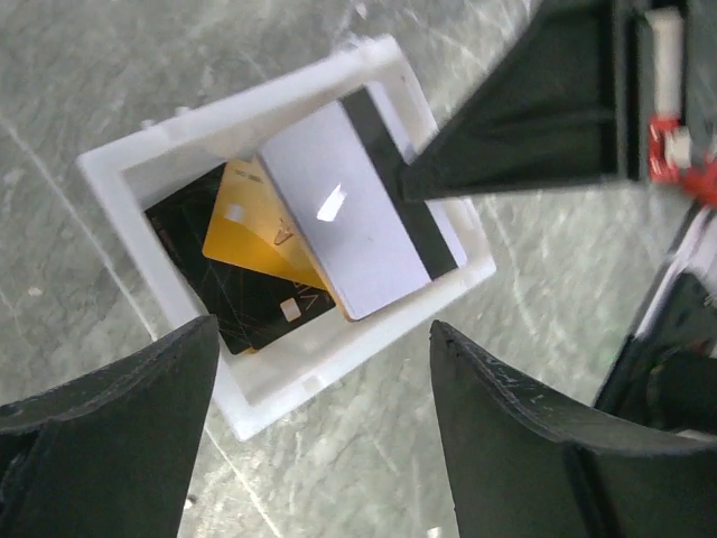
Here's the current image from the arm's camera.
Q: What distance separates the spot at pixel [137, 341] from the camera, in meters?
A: 0.240 m
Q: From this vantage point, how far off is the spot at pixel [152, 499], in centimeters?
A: 9.8 cm
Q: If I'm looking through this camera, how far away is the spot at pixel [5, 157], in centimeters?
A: 21.7 cm
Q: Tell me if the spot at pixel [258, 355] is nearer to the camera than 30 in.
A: Yes
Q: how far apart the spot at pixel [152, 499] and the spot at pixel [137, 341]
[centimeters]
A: 15.8 cm
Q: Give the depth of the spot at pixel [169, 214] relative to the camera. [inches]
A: 9.3 in
